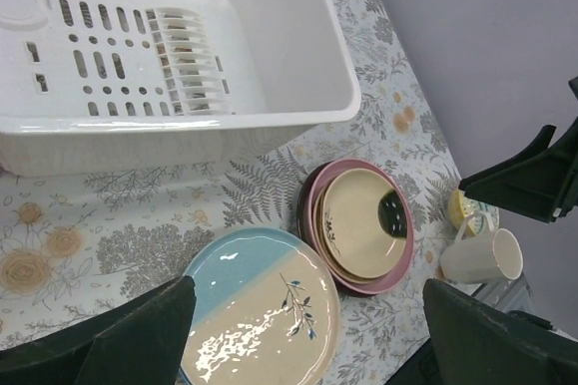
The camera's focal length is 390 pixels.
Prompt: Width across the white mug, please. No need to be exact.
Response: 4 inches

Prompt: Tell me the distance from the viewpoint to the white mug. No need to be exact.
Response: 24 inches

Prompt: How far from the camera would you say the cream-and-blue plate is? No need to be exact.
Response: 17 inches

